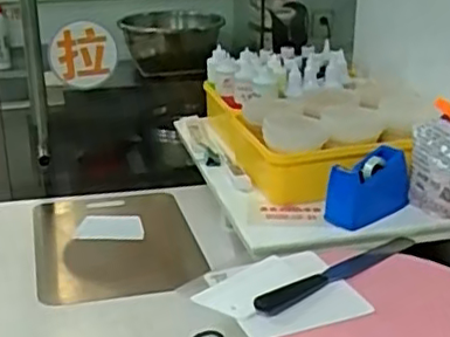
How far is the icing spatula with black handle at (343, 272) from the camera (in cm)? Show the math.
Opposite edges: (256, 309), (414, 243)
Physical span ~ 23.4 cm
Span in the image = sqrt((414 - 256)**2 + (309 - 243)**2) = 171 px
Focal length ~ 700 px
Distance from the camera = focal length * physical span / span in the image = 700 * 23.4 / 171 = 95.8 cm
